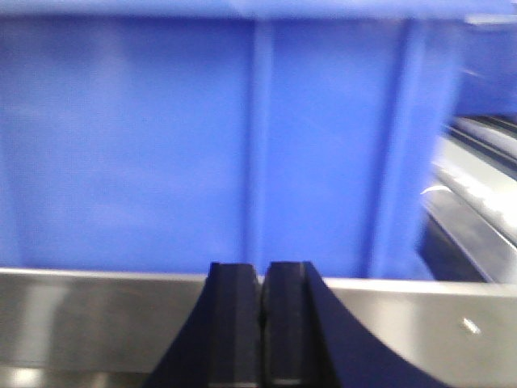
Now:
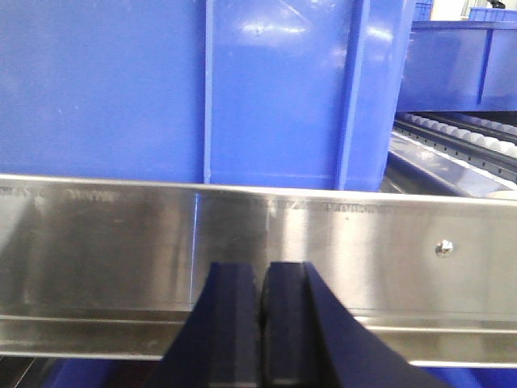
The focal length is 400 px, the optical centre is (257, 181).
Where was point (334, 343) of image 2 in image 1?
on the gripper
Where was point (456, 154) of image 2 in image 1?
[499, 166]
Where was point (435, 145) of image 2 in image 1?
[477, 153]
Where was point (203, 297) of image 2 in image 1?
on the gripper
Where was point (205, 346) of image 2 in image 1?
on the gripper
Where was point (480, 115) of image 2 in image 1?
out of view
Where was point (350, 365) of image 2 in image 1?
on the gripper
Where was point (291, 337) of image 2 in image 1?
on the gripper
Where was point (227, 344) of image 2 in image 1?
on the gripper
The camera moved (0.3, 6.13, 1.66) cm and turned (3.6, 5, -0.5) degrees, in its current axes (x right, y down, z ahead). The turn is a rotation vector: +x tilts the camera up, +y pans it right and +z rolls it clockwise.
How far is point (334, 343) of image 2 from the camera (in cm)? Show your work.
Match in image 1: it moves with the camera, so can't triangulate
Estimated depth ≈ 7.4 cm
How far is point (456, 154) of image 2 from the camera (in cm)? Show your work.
Match in image 1: (499, 166)
Lens distortion: small
Corrected for the turn = (499, 166) rotated by (-3.6, -5, 0.5) degrees = (454, 193)
Parallax in y = 193 − 154 = 39 px
Pixels from centre = 193 − 181 = 12 px
Depth = (focal length × move down − pixels from centre × move ahead) ÷ parallax = (400 × 6.13 − 12 × 1.66) ÷ 39 = (2452 − 19.92) ÷ 39 = 2432.08 ÷ 39 = 62.4 cm
